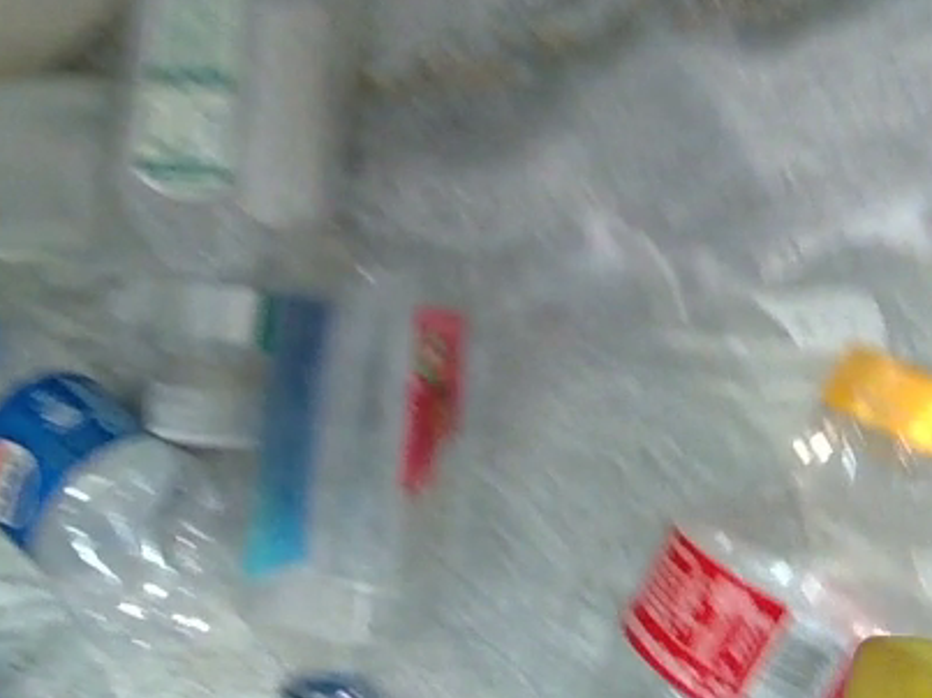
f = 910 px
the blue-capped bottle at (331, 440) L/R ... Left.
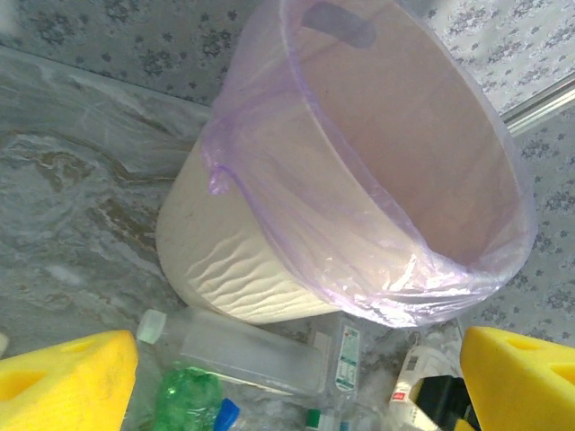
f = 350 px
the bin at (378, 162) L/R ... Right.
